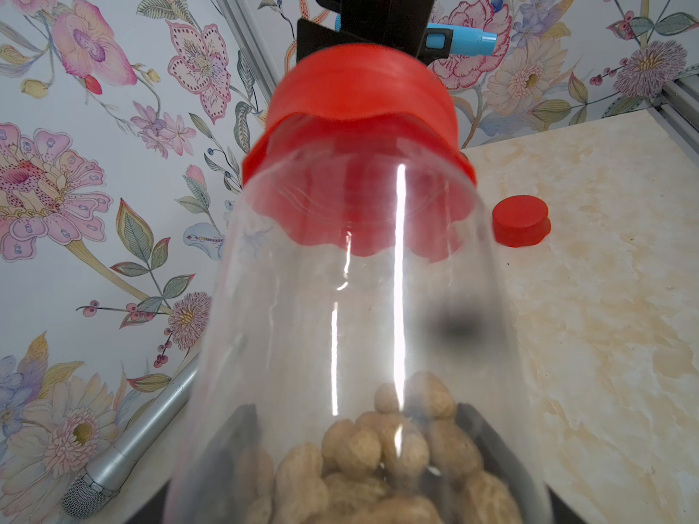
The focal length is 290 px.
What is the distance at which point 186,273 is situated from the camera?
0.493 meters

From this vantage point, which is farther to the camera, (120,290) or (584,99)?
(584,99)

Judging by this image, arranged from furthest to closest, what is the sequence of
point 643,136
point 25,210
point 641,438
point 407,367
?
point 643,136, point 25,210, point 641,438, point 407,367

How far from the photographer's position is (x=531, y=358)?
29.0 centimetres

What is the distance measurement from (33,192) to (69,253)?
70 mm

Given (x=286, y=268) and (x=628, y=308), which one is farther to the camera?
(x=628, y=308)

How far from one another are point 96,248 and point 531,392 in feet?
1.725

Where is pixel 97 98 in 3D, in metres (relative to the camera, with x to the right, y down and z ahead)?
(-0.338, -0.206, 0.398)

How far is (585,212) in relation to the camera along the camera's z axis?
381 mm

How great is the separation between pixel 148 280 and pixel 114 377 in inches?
4.92

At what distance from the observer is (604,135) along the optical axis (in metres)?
0.464

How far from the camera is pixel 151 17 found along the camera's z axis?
469 millimetres

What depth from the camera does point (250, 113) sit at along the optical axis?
0.644 meters

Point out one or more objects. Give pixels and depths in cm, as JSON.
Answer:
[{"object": "held jar", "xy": [350, 317], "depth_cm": 5.0}]

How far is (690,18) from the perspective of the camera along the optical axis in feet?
1.431

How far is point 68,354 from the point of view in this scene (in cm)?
35.8

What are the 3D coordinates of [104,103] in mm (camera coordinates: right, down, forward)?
(-334, -204, 405)
